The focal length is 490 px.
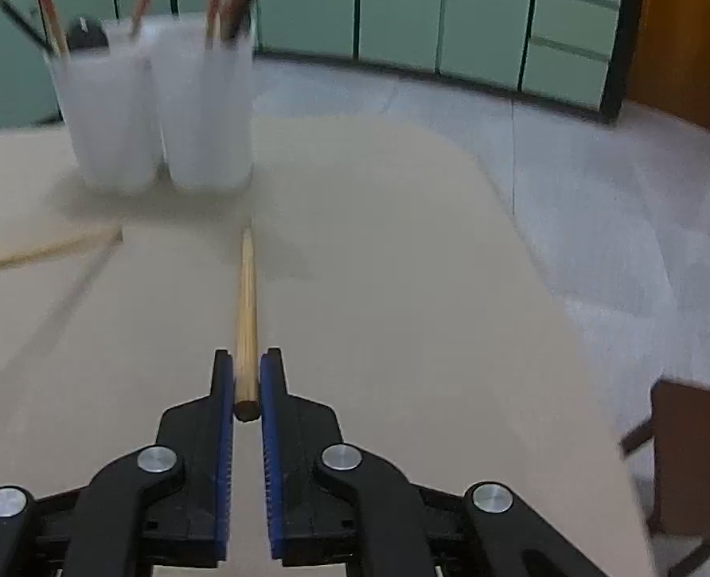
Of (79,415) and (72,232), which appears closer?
(79,415)

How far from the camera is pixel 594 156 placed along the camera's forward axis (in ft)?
5.268

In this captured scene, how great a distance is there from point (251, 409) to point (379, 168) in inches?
12.51

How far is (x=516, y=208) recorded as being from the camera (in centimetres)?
130.5

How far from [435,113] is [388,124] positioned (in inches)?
53.83

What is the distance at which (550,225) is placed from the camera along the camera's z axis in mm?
1262

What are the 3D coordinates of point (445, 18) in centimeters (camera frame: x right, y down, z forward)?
(41.6, -106.3, 175.2)

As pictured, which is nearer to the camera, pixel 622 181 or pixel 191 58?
pixel 191 58

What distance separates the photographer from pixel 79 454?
0.192 meters

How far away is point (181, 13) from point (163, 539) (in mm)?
2520

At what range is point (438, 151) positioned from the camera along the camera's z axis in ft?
1.420

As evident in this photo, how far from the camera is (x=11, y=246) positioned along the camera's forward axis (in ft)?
0.943

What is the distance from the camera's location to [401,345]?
0.265m

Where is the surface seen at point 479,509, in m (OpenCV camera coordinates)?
(0.021, 0.035, 0.071)

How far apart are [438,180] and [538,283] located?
13.1 cm

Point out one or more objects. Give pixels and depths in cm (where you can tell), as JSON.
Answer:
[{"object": "stool", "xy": [708, 469]}, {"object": "table", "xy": [365, 270], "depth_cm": 30.7}]

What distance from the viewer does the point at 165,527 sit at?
0.065 metres

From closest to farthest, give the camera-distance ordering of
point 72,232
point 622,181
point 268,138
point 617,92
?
point 72,232 → point 268,138 → point 622,181 → point 617,92
